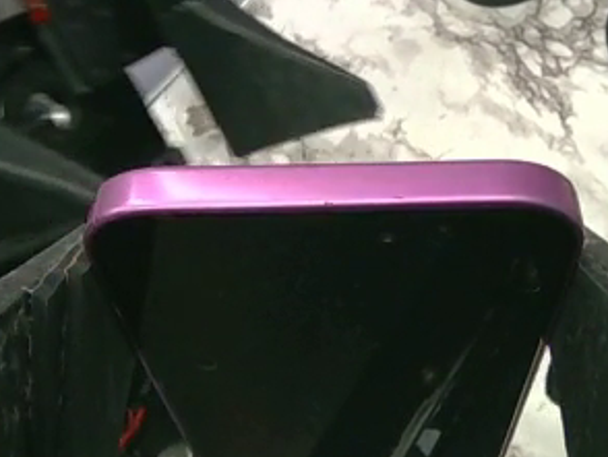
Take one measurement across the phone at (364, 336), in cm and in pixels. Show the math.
Actual size ≈ 6.8 cm
Endpoints: (129, 342), (549, 333)
Size in pixels = sqrt((549 - 129)^2 + (342 - 333)^2) = 420 px
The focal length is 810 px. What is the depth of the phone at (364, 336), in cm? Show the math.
Depth = focal length * actual size / size in pixels = 810 * 6.8 / 420 = 13.1 cm
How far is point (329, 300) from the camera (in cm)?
12.3
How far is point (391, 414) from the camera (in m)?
0.151
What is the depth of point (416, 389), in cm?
14.4
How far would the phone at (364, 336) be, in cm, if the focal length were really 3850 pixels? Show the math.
Depth = focal length * actual size / size in pixels = 3850 * 6.8 / 420 = 62.3 cm
